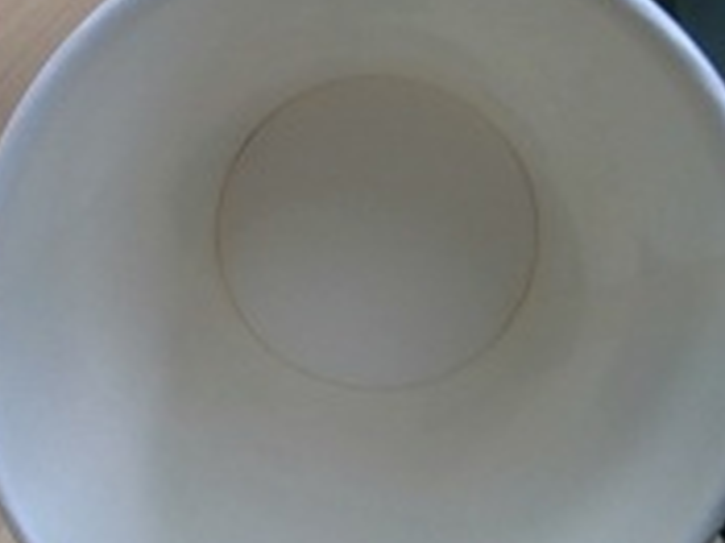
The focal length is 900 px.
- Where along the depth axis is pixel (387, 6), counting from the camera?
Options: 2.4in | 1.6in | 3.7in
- 3.7in
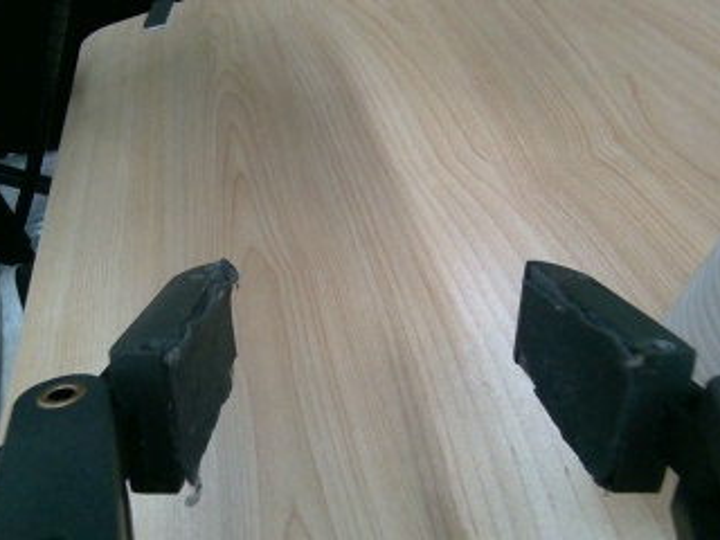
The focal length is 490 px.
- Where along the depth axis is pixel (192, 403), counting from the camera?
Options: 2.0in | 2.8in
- 2.8in
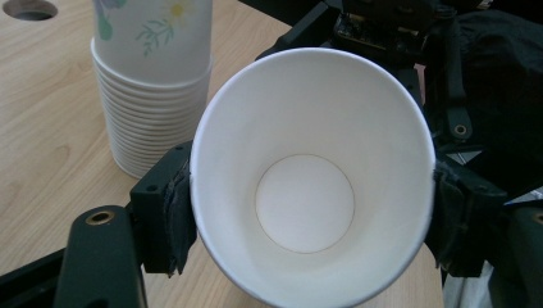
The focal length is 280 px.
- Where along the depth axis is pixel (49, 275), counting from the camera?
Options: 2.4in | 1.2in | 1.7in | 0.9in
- 2.4in
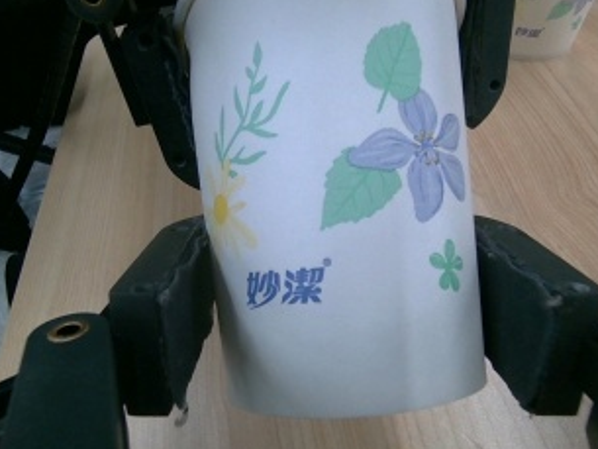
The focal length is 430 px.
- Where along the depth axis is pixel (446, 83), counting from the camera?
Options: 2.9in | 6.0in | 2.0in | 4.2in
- 2.9in
